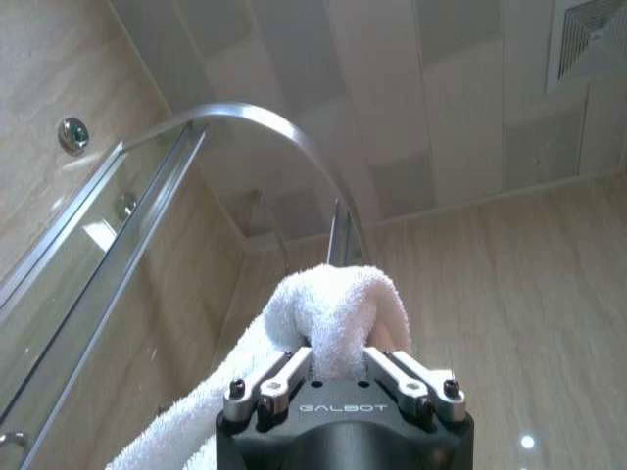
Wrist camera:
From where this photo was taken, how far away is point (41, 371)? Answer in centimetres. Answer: around 64.4 centimetres
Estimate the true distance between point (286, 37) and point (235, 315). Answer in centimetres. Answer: around 113.3 centimetres
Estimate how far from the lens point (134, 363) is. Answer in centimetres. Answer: around 130.6 centimetres
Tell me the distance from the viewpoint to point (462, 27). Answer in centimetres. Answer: around 126.2 centimetres
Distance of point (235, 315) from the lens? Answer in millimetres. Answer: around 1836 millimetres
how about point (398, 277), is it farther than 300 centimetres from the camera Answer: nope
